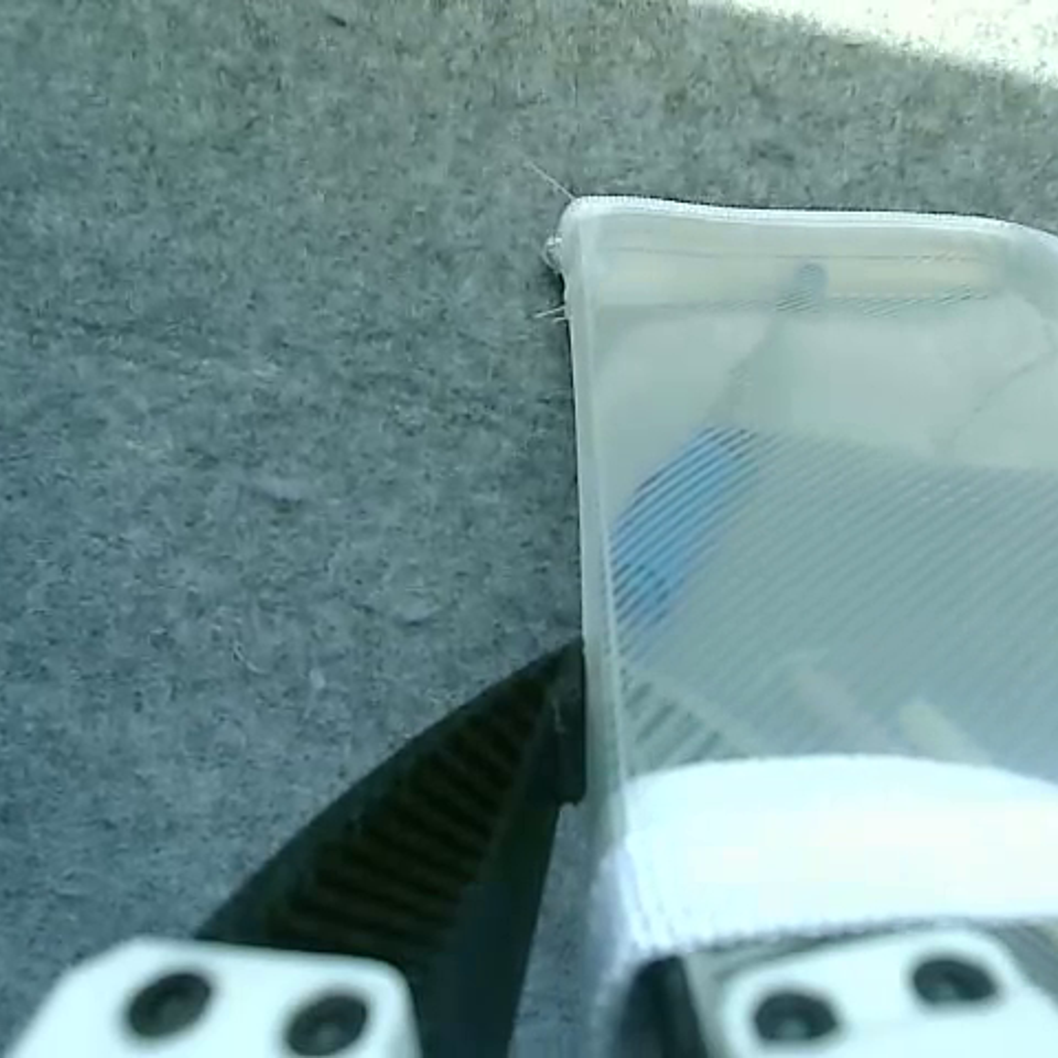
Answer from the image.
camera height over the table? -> 26.9 centimeters
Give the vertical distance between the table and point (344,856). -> 17.6 centimeters
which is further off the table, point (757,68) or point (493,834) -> point (493,834)
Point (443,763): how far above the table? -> 15.9 centimeters
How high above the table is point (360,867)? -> 17.7 centimeters
